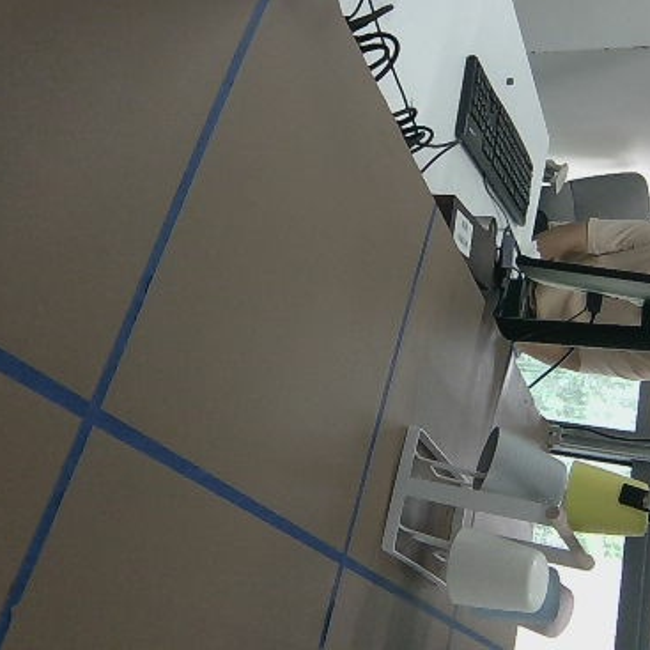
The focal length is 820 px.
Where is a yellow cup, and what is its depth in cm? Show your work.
Pixel: (592, 507)
Opposite edges: (604, 532), (609, 472)
Size in the image = sqrt((609 - 604)^2 + (532 - 472)^2) = 60 px
Real size: about 6.2 cm
Depth = focal length * real size / size in the image = 820 * 6.2 / 60 = 84.7 cm
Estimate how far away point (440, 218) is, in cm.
96.5
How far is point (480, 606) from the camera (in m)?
0.806
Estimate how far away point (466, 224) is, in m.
1.174
